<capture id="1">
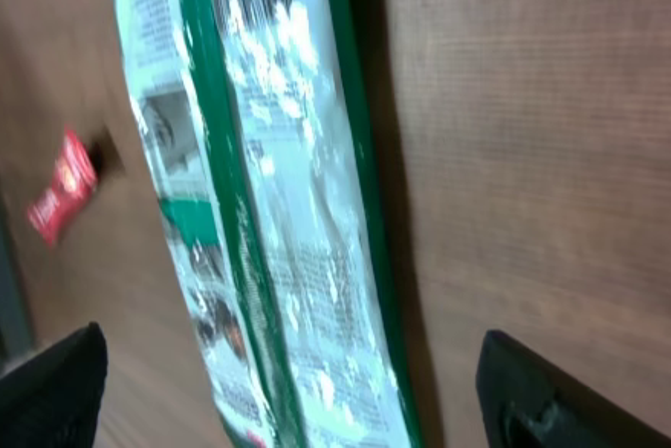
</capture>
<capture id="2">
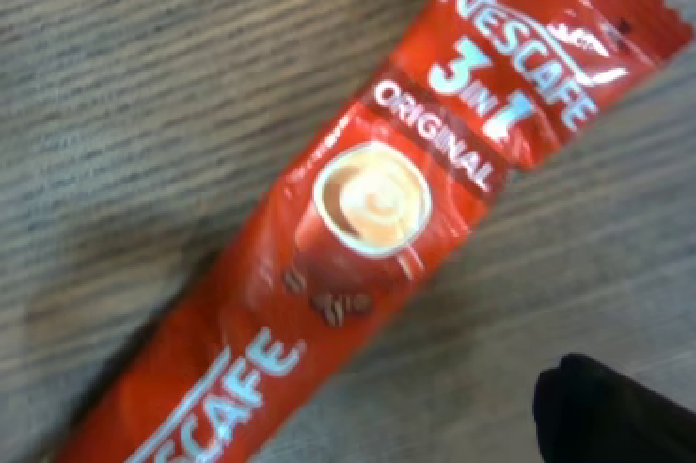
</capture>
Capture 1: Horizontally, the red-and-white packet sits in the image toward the left.
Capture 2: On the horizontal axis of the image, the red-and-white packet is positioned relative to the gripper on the right.
